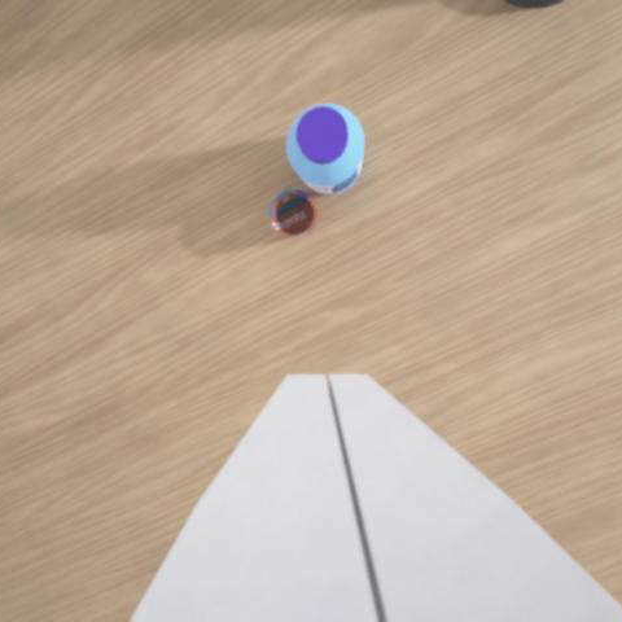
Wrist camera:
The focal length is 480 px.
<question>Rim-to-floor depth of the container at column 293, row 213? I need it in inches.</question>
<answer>Approximately 1.1 in.</answer>
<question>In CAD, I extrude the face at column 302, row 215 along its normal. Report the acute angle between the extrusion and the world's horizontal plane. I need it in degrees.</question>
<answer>Approximately 90°.</answer>
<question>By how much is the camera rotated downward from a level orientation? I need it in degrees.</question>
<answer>Approximately 80°.</answer>
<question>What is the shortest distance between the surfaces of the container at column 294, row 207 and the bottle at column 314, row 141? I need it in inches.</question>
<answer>Approximately 0.2 in.</answer>
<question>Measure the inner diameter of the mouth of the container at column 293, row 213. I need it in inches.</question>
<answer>Approximately 1.2 in.</answer>
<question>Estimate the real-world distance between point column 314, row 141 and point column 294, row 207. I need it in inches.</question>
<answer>Approximately 4.1 in.</answer>
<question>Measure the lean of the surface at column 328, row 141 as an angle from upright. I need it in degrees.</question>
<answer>Approximately 90°.</answer>
